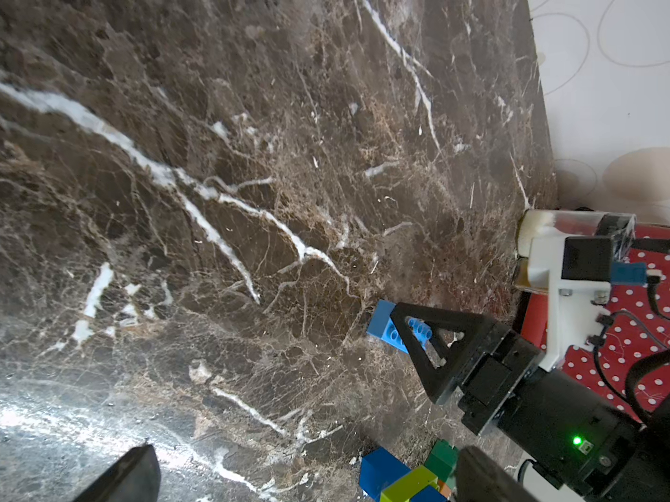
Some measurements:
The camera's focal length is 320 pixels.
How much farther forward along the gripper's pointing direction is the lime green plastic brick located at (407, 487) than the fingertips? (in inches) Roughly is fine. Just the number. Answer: 5
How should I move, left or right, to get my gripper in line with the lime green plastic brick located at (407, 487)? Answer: right
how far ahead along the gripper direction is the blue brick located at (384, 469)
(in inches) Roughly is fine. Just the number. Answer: 6
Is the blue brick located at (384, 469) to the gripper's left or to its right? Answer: right
